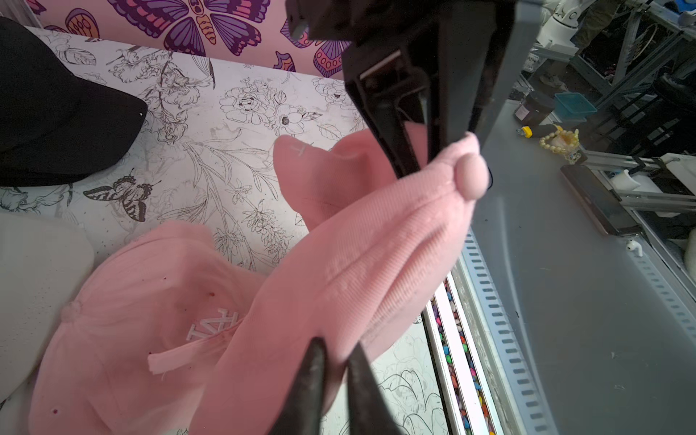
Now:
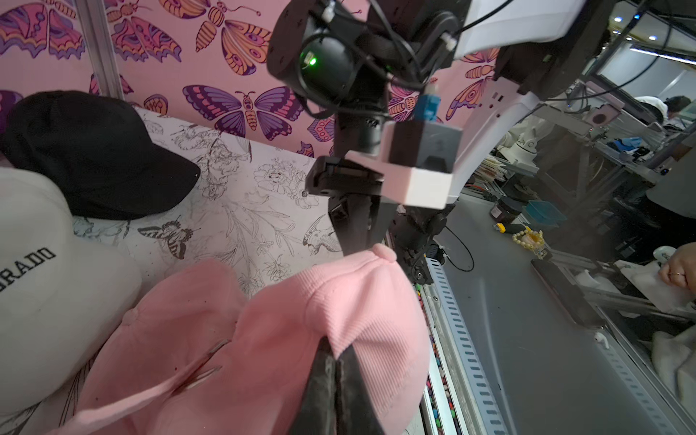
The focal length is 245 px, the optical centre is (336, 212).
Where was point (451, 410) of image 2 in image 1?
[463, 344]
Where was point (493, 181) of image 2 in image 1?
[520, 74]
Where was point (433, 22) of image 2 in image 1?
out of view
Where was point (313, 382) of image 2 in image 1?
on the gripper
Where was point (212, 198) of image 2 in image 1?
[171, 141]
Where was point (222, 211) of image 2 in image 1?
[184, 156]
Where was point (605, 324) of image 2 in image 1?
[641, 230]
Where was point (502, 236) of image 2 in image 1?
[528, 142]
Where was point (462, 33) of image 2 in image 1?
out of view
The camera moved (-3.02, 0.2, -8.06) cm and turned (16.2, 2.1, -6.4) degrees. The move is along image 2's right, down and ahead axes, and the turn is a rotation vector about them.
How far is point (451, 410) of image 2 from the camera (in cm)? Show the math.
Match in image 1: (463, 344)
Lens distortion: small, but non-square pixels can throw off triangulation
Depth by eye ~ 35.2 cm
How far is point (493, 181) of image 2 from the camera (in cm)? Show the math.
Match in image 1: (520, 74)
Lens distortion: small, but non-square pixels can throw off triangulation
Depth by eye ~ 100.1 cm
